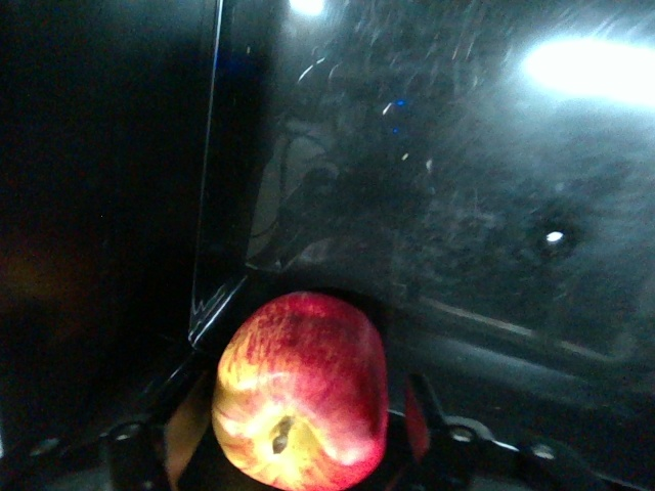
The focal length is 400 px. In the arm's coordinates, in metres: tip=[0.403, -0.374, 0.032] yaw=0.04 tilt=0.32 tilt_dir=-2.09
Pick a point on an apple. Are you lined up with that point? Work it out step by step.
Apple: at (297, 393)
Where the gripper would land: (305, 399)
Offset right in the image ≈ 0.004 m
Offset up in the image ≈ 0.024 m
Image right, in the arm's axes = (cos(yaw), sin(yaw)) = (cos(0.04), sin(0.04)) = (0.999, 0.040)
Image up, in the arm's axes = (-sin(yaw), cos(yaw)) = (-0.040, 0.999)
Move = offset right * image right + offset up * image up = 0.004 * (0.999, 0.040) + 0.024 * (-0.040, 0.999) = (0.003, 0.024) m
Goal = tip + move = (0.403, -0.374) + (0.003, 0.024) = (0.406, -0.350) m
Distance to move = sqrt(0.003^2 + 0.024^2) = 0.024 m
Lined up (within 0.02 m)? 0.024 >= 0.02, so no
